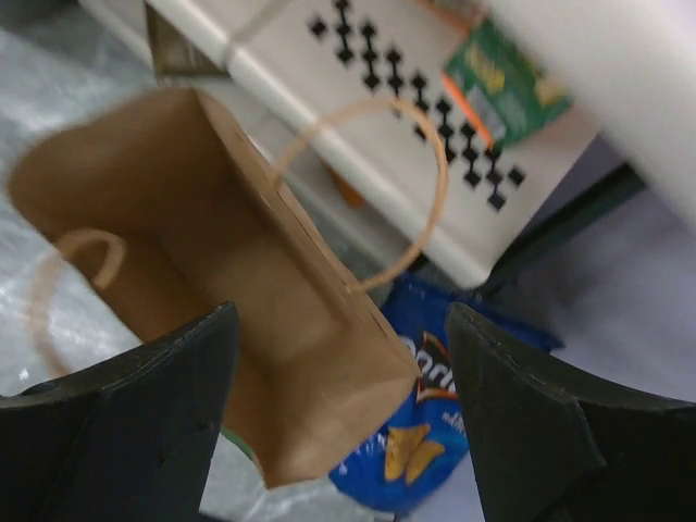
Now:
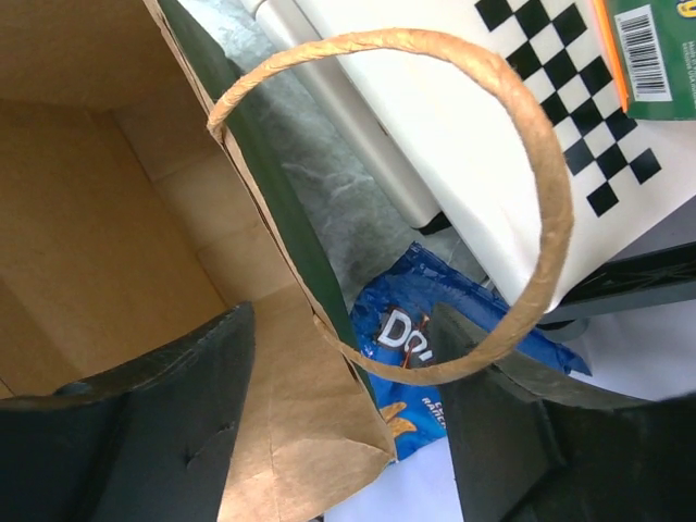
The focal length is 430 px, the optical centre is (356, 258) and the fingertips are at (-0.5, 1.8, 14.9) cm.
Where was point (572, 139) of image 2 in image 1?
[466, 168]
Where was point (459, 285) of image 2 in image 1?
[442, 296]
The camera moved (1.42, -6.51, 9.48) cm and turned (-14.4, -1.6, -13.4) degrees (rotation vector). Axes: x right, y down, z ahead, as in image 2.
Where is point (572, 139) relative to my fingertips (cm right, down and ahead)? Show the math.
Same point in image 1: (466, 168)
Lens distortion: small
Without the rotation = (466, 168) rotated by (14.4, 1.6, 13.4) degrees = (521, 79)
Shift in y = 79 - 139 = -60 px
Pixels from centre = 79 - 258 = -179 px
Depth = (focal length * move down - pixels from centre * move ahead) / shift = (430 * (-6.51) - (-179) * 9.48) / (-60) = (-2799.3 - (-1696.92)) / (-60) = -1102.38 / (-60) = 18.4 cm
Right of the camera = (x - centre x) * depth / focal length = (572 - 356) * 18.4 / 430 = 9.2 cm
Down from the camera = (y - centre y) * depth / focal length = (139 - 258) * 18.4 / 430 = -5.1 cm
Offset = (right, down, depth) - fingertips = (9.2, -5.1, 18.4) - (-0.5, 1.8, 14.9) = (9.7, -6.9, 3.5) cm
Would closing now pinch that exact spot? no
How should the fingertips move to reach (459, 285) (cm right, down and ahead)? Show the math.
Same point in image 1: (442, 296)
Lens distortion: small
Without the rotation = (442, 296) rotated by (14.4, 1.6, 13.4) degrees = (456, 209)
Shift in y = 209 - 285 = -76 px
Pixels from centre = 209 - 258 = -49 px
Depth = (focal length * move down - pixels from centre * move ahead) / shift = (430 * (-6.51) - (-49) * 9.48) / (-76) = (-2799.3 - (-464.52)) / (-76) = -2334.78 / (-76) = 30.7 cm
Right of the camera = (x - centre x) * depth / focal length = (459 - 356) * 30.7 / 430 = 7.4 cm
Down from the camera = (y - centre y) * depth / focal length = (285 - 258) * 30.7 / 430 = 1.9 cm
Offset = (right, down, depth) - fingertips = (7.4, 1.9, 30.7) - (-0.5, 1.8, 14.9) = (7.9, 0.1, 15.8) cm
Would closing now pinch that exact spot? no
